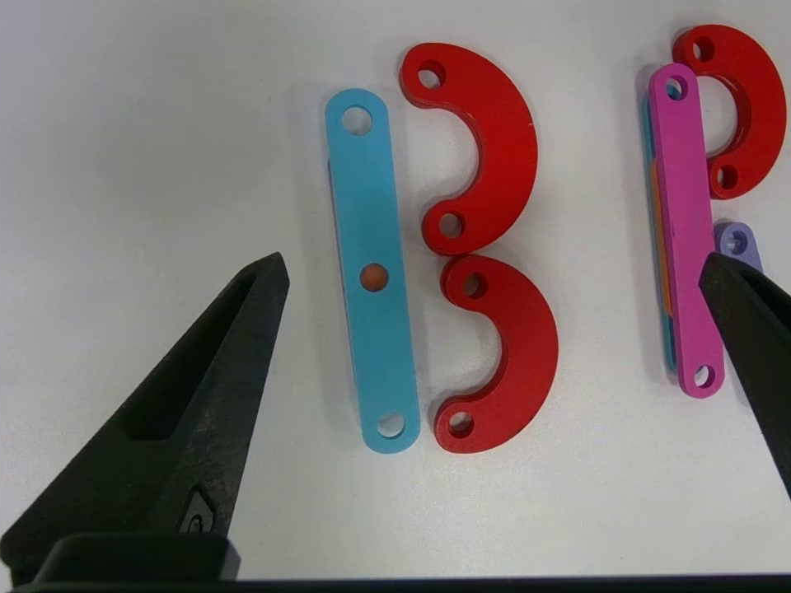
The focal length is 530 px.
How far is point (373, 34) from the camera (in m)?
0.180
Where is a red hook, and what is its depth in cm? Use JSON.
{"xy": [475, 91], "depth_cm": 18.3}
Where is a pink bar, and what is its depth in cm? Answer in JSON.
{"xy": [676, 112], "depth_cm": 20.0}
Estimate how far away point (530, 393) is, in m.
0.197
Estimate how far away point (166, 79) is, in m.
0.165
